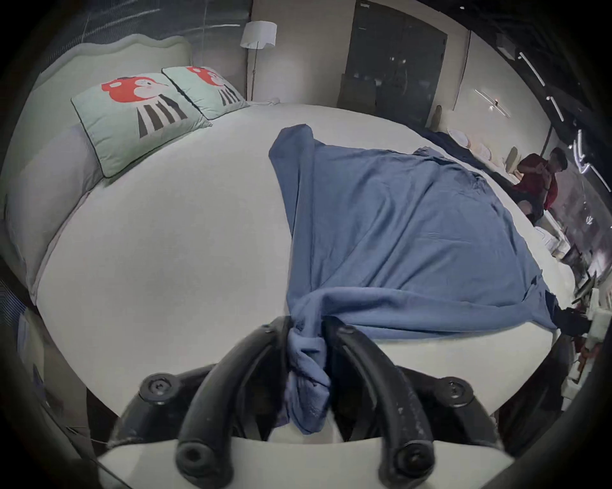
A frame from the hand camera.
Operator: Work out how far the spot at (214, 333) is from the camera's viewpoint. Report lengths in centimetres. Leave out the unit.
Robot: 11.8
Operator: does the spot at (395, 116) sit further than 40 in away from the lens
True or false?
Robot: True.
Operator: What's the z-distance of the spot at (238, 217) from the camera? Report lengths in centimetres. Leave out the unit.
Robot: 19.5
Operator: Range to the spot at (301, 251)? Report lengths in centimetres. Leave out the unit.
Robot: 16.8
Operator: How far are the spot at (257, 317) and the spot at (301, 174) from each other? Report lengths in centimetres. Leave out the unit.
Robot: 19.8
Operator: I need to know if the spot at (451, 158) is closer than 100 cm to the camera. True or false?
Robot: True.
